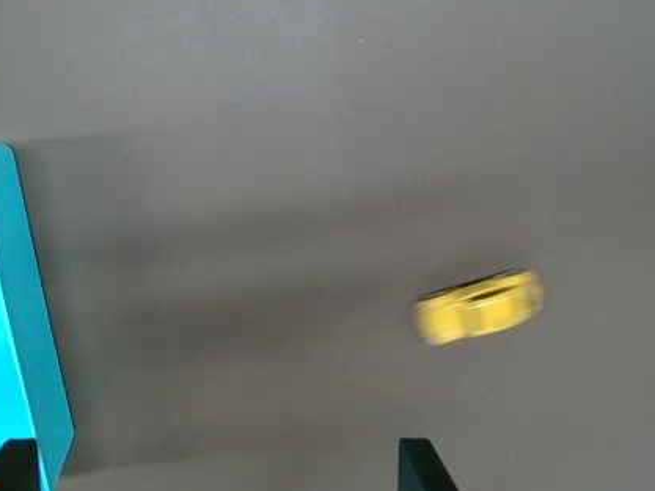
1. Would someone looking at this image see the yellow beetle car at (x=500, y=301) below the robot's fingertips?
No.
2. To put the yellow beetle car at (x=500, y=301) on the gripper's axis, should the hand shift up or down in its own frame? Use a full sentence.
For pointing at the yellow beetle car at (x=500, y=301), the required vertical shift in the gripper's own frame is down.
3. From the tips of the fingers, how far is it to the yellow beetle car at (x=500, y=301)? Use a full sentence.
Right now, the yellow beetle car at (x=500, y=301) is 17.5 inches from the gripper tips.
